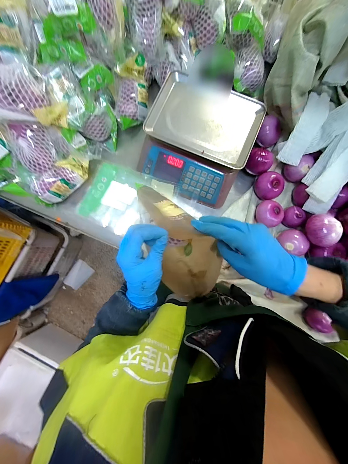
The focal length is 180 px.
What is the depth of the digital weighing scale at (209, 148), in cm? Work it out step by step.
Edge pixels: (233, 90), (188, 199)
Actual size ≈ 38.7 cm
Apparent size = √((233 − 188)² + (199 − 90)²) = 118 px
Depth = focal length × actual size ÷ apparent size = 180 × 38.7 ÷ 118 = 59.0 cm
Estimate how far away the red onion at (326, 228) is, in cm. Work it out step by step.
Edge pixels: (304, 230), (343, 230)
Actual size ≈ 11.2 cm
Apparent size = 343 − 304 = 39 px
Depth = focal length × actual size ÷ apparent size = 180 × 11.2 ÷ 39 = 51.7 cm
